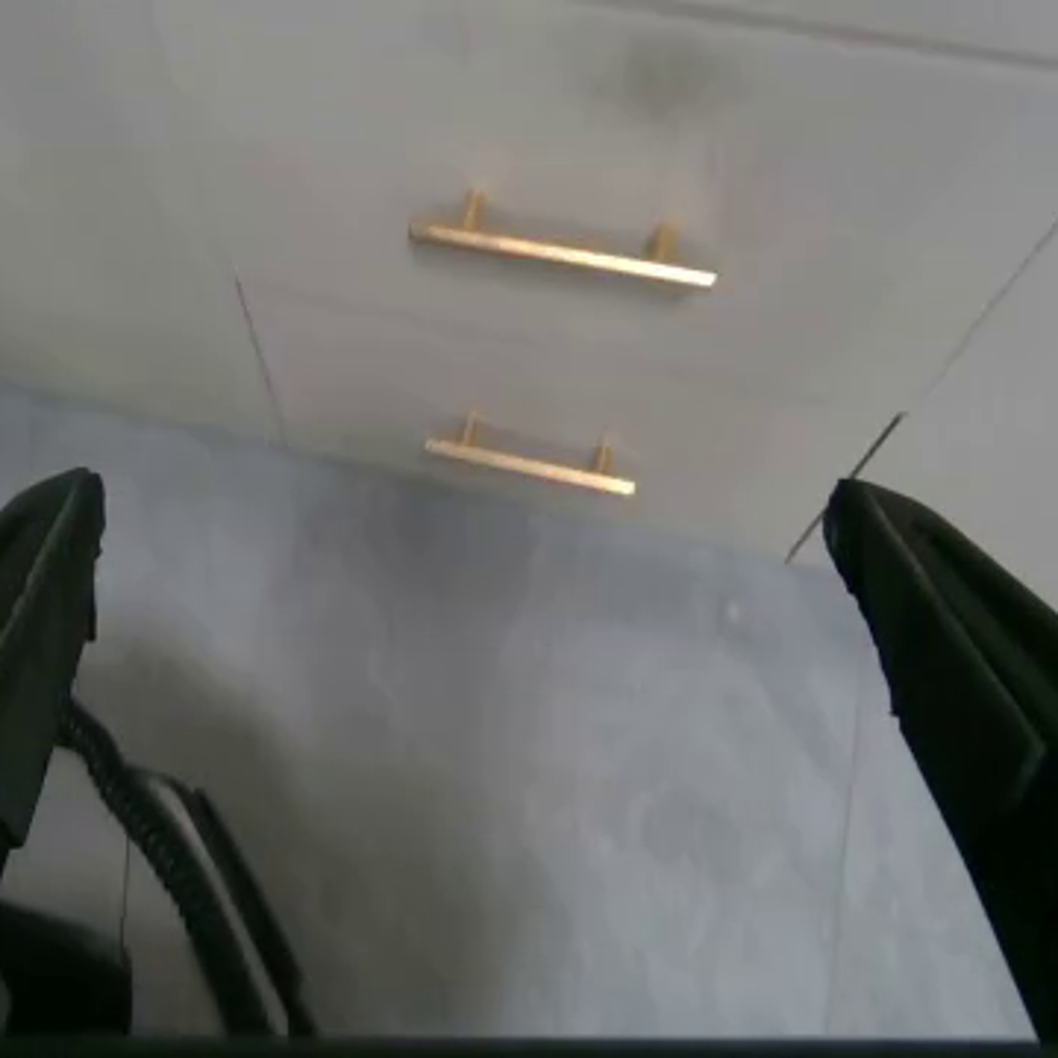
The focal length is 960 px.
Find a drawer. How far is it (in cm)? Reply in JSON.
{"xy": [859, 174], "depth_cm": 38.6}
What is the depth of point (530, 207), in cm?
45.3
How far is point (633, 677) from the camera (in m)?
0.778
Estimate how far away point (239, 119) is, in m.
0.456
